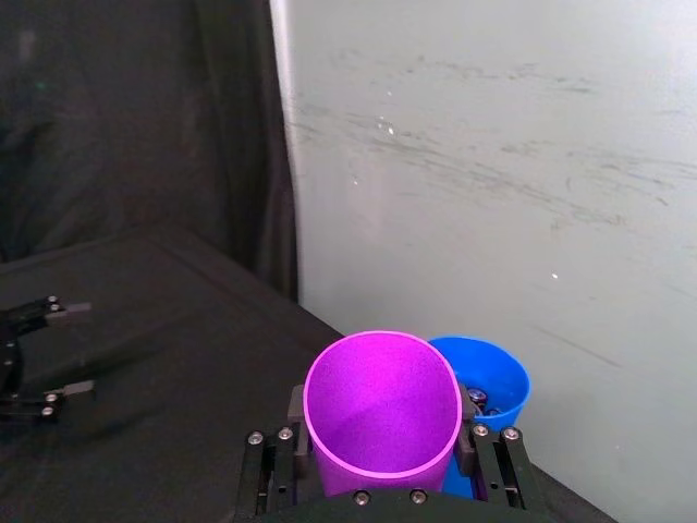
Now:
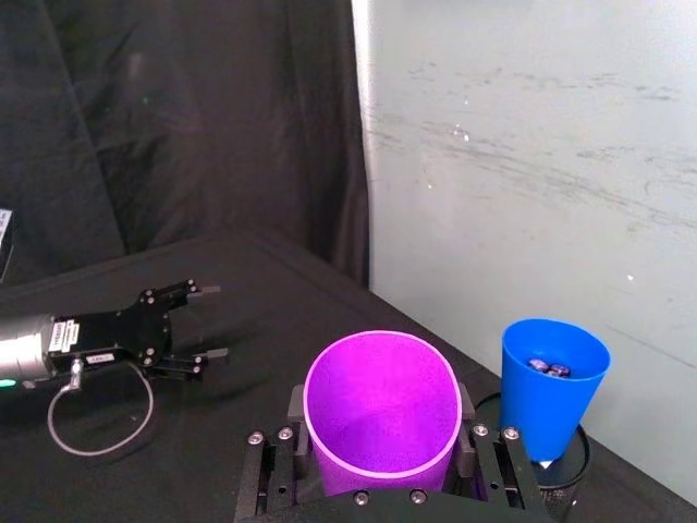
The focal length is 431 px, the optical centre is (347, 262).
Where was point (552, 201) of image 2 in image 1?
[478, 197]
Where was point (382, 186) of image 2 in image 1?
[308, 183]
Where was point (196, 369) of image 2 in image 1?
[47, 411]
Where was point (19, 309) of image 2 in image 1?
out of view
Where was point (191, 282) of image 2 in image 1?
[53, 299]
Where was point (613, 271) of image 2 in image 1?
[538, 270]
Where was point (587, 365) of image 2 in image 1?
[506, 388]
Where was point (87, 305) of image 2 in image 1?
out of view
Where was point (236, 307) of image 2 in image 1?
[132, 322]
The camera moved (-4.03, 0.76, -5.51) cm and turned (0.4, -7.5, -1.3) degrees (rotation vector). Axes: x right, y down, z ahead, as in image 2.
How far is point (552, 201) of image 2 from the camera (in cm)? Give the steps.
In image 1: (478, 197)
Lens distortion: small
Without the rotation = (478, 197) rotated by (-0.4, 7.5, 1.3) degrees = (544, 201)
Disparity in x = 544 - 552 = -8 px, too small to triangulate
Depth ≈ 65.2 cm
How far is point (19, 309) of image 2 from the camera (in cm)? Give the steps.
In image 1: out of view, so can't triangulate
Depth ≈ 64.6 cm
